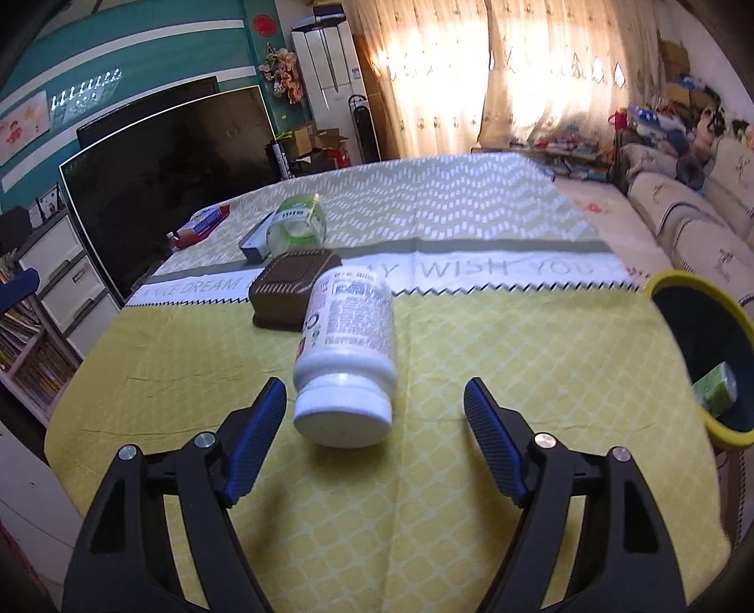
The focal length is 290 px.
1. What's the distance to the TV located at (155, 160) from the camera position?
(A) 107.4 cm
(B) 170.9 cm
A
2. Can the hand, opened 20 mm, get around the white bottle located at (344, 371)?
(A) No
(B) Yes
A
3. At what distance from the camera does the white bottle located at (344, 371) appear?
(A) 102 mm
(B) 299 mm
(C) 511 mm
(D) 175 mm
A
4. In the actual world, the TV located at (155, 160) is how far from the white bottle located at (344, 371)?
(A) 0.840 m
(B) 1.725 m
B
